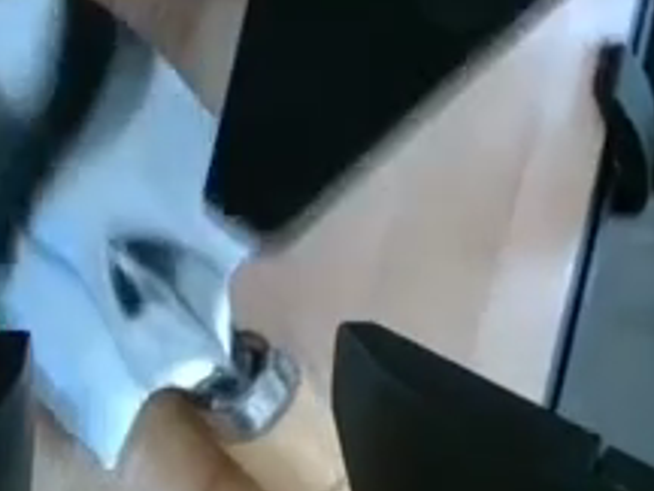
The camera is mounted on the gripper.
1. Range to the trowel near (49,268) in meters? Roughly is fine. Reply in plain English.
0.11 meters or so.
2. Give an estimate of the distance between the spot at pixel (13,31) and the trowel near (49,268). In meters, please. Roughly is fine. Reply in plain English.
About 0.03 meters apart.
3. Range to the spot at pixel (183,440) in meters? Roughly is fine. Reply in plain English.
Approximately 0.14 meters.
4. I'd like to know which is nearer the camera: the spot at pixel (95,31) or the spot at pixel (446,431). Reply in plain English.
That would be the spot at pixel (446,431).
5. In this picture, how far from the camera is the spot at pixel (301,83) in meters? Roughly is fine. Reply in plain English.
0.11 meters.
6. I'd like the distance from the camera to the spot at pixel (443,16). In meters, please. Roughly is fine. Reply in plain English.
The camera is 0.11 meters from the spot at pixel (443,16).
